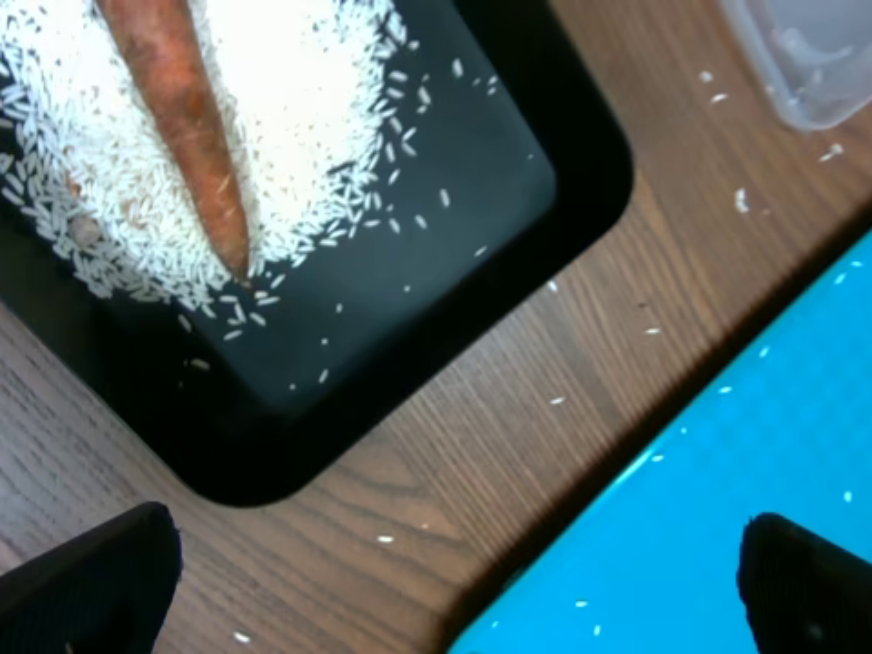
[request] How far ahead, along the approach direction, is the tray at pixel (393, 298) from the gripper fingers? Give it in centimetres.
[reply] 14.0
[request] For the tray at pixel (393, 298), what's the left/right correction for the gripper? Give it in centimetres.
[reply] left: 2.6
